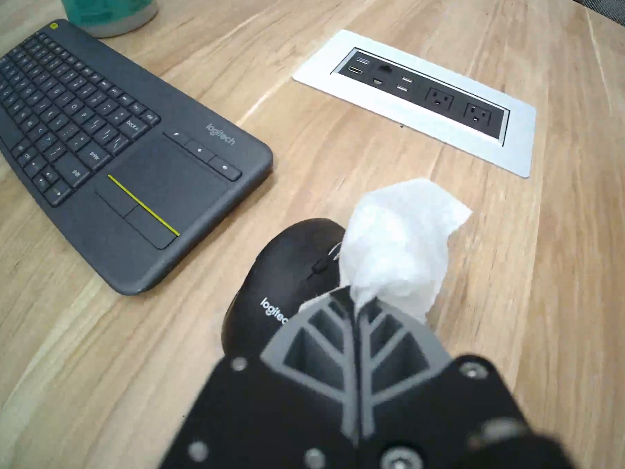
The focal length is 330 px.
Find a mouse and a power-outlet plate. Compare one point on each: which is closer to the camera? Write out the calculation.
Mouse: pixel (295, 269), depth ≈ 17.9 cm
Power-outlet plate: pixel (366, 67), depth ≈ 35.3 cm
Depths: 17.9 < 35.3
Answer: mouse
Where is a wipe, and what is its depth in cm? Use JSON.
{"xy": [394, 250], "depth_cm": 12.8}
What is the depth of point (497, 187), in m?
0.287
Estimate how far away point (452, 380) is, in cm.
6.6
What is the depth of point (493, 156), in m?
0.307
